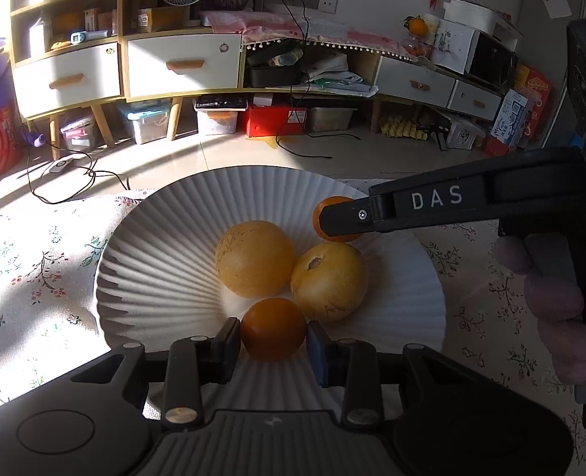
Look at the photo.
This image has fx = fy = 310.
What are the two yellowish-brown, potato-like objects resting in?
They are resting in a large white ribbed plate or bowl.
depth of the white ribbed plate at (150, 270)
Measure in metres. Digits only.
0.168
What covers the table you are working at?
A white cloth with a floral pattern
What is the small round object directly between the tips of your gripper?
A small orange fruit
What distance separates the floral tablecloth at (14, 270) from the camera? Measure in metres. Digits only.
0.161
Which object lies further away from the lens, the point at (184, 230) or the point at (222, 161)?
point at (222, 161)
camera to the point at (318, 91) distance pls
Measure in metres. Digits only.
1.011
